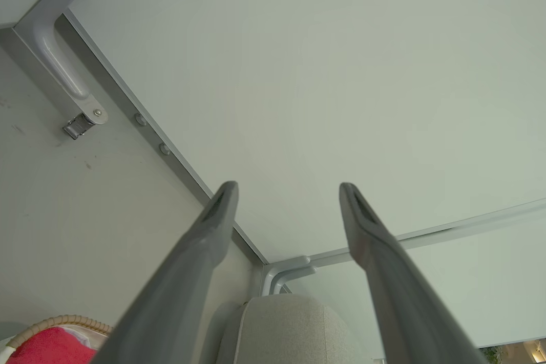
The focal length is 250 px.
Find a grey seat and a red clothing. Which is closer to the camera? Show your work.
Grey seat: at (286, 327), depth ~ 58.8 cm
Red clothing: at (51, 350), depth ~ 26.5 cm
Compare the depths: 26.5 < 58.8
Answer: red clothing
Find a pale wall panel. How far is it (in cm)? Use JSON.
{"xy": [363, 102], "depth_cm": 56.7}
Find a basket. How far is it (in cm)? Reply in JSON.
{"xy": [59, 323], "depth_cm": 27.9}
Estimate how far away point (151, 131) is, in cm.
72.5
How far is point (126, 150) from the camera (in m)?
0.626
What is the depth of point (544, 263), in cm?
85.0
